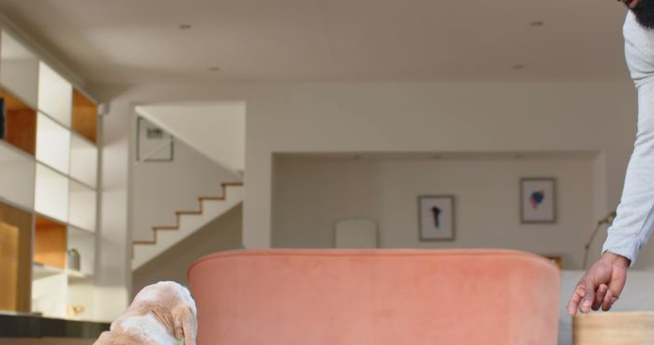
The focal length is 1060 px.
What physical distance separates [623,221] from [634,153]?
7.8 inches

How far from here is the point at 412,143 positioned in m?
9.60

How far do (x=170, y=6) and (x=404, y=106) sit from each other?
2881 mm

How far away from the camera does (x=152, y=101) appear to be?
9.71 meters

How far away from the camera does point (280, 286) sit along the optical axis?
4377mm

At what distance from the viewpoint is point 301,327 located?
436 centimetres

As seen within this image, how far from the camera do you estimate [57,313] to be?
8.63m

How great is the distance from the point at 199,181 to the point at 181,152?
385 mm

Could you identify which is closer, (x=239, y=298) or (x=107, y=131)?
(x=239, y=298)

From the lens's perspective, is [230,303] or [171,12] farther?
[171,12]

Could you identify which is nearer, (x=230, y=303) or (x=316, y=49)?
(x=230, y=303)

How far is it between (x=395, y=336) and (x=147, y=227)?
23.5ft

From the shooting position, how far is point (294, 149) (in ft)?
31.6

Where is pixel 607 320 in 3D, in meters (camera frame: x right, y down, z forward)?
(1.22, 0.64, 4.58)

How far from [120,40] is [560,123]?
12.9 ft

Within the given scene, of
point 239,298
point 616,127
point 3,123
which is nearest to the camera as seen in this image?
point 239,298

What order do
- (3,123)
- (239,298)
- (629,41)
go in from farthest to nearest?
(3,123)
(239,298)
(629,41)

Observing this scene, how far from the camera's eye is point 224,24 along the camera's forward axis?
310 inches

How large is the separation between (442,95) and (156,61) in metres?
2.57

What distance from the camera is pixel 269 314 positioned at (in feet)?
14.3

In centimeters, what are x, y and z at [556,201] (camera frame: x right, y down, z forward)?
(219, 27, 1012)

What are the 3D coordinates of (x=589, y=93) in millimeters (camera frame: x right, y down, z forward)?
(2365, -709, 9560)

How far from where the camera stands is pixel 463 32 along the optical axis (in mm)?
7993
